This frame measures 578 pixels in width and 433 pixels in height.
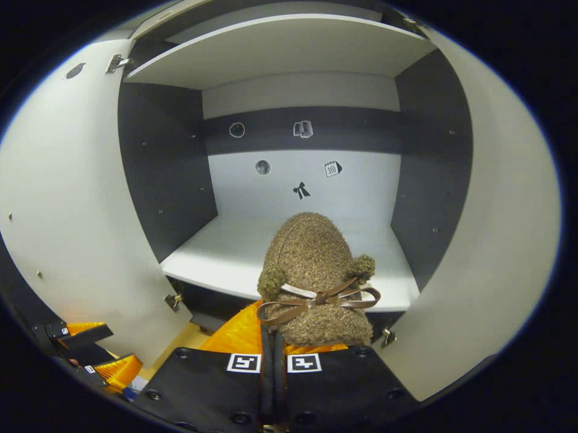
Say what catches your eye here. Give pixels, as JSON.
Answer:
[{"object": "brown fuzzy slipper", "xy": [314, 270]}]

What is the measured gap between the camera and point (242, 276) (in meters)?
0.306

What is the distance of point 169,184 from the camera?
346 millimetres

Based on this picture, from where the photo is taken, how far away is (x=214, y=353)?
0.060 meters

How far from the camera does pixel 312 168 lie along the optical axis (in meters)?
0.448

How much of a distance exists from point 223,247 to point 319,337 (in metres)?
0.347

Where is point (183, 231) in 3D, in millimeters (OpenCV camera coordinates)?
(-248, 39, 403)

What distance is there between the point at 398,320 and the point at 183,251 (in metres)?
0.450

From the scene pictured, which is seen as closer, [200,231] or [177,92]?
[177,92]

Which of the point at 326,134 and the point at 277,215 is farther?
the point at 277,215

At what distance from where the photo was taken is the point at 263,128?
42.2 cm

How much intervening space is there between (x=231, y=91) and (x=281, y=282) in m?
0.509

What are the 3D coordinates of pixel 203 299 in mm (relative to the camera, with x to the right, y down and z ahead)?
(-232, 260, 446)

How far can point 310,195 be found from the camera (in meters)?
0.482

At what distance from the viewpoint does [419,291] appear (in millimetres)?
228

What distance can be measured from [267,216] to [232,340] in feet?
1.525

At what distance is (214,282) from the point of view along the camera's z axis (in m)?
0.286

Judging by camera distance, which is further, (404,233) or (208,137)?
(208,137)
